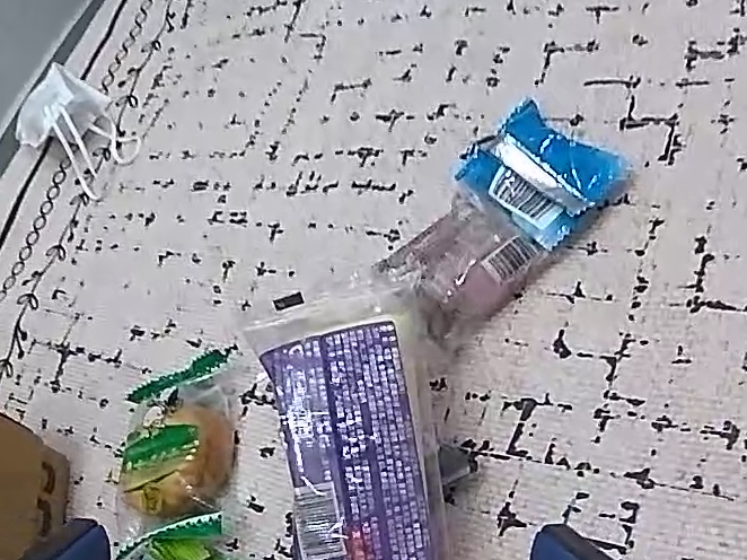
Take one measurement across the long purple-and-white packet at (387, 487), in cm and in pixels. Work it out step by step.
True size: about 4.3 cm
Edge pixels: (293, 506), (438, 478)
Apparent size = sqrt((438 - 293)^2 + (506 - 478)^2) = 148 px
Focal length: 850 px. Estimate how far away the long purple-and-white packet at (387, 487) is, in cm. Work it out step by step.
Depth = focal length * true size / apparent size = 850 * 4.3 / 148 = 24.7 cm
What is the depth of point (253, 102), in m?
0.426
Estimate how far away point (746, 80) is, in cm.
27.2
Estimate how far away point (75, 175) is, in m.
0.497
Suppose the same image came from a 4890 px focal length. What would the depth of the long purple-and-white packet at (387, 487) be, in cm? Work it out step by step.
Depth = focal length * true size / apparent size = 4890 * 4.3 / 148 = 142.1 cm
